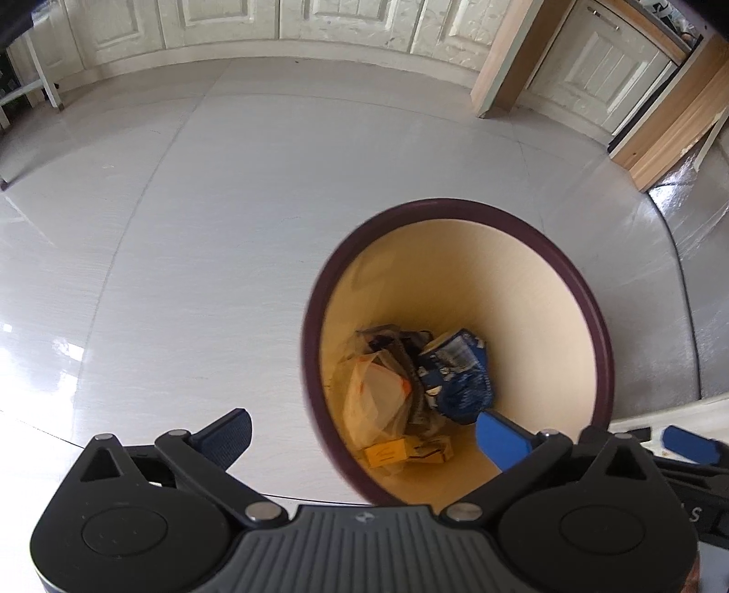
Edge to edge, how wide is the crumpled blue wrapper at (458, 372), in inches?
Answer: Something like 3.0in.
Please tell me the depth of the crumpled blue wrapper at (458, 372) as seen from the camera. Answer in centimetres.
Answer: Maybe 36.8cm.
